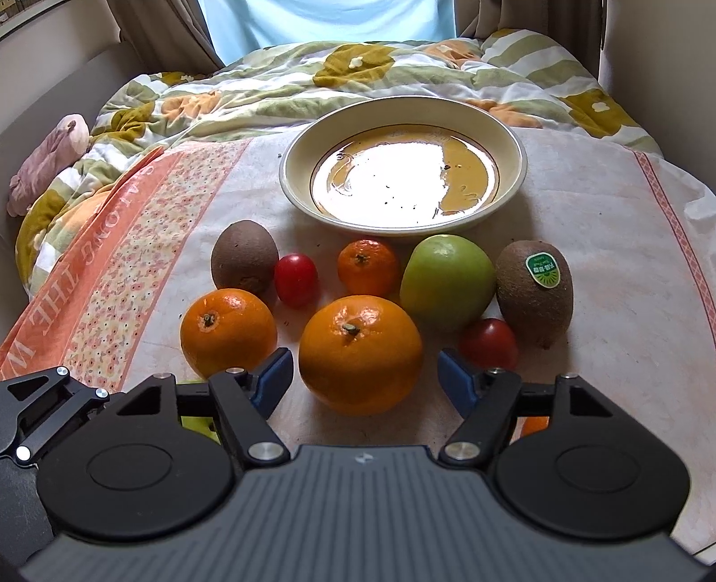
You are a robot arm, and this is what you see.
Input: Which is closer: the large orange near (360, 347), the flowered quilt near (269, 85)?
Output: It looks like the large orange is nearer.
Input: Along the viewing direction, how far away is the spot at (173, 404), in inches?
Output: That's 2.8 inches.
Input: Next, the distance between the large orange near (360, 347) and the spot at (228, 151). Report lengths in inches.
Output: ~13.1 inches
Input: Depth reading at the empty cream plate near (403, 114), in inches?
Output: Around 12.5 inches.
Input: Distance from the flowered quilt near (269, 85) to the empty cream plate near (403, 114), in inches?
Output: About 32.0 inches.
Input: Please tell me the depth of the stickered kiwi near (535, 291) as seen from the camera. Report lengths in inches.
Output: I'd estimate 6.0 inches.
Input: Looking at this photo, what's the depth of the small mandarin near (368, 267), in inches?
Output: About 7.6 inches from the camera.
